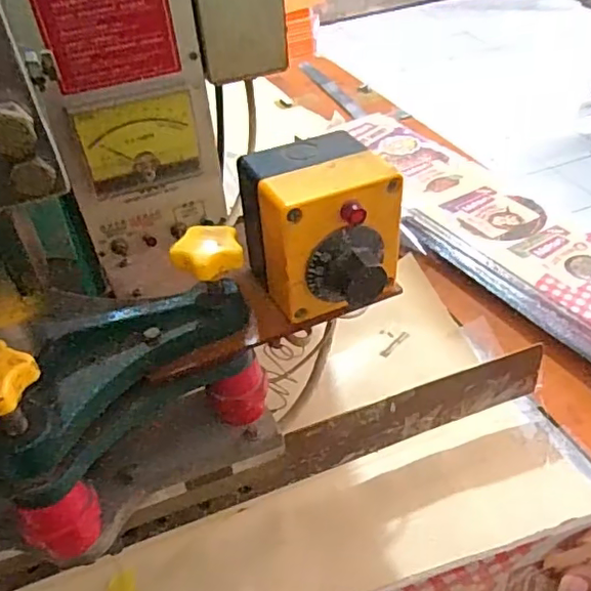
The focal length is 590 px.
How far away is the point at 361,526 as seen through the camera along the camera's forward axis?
42.8cm

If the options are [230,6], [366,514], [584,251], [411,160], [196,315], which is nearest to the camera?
[196,315]

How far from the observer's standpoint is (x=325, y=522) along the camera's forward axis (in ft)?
1.416

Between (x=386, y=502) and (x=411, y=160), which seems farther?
(x=411, y=160)

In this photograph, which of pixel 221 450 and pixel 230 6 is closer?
pixel 221 450

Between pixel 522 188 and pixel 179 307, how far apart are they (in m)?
2.564

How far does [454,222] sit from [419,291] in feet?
0.445

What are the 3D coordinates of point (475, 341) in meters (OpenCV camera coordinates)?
(0.175, 0.046, 0.562)

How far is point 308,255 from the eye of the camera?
0.310 m

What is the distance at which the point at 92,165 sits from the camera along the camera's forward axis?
510 mm

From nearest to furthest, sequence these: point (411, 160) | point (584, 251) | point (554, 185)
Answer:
point (584, 251) → point (411, 160) → point (554, 185)

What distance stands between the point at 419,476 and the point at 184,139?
0.352 meters

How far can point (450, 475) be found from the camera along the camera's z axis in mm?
462

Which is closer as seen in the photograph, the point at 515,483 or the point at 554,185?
the point at 515,483

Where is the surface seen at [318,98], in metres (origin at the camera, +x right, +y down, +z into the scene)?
(0.043, -0.361, 1.135)

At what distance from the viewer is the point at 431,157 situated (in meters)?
0.810

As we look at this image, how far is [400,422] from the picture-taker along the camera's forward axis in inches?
18.00

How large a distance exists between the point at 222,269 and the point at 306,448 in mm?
181

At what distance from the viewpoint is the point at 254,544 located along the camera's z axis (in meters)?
0.420

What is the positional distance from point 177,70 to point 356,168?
0.254 m

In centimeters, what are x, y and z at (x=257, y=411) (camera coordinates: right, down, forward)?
(-2.4, 7.6, 37.5)

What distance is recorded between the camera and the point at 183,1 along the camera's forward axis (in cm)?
47.9

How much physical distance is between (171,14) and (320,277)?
11.20 inches
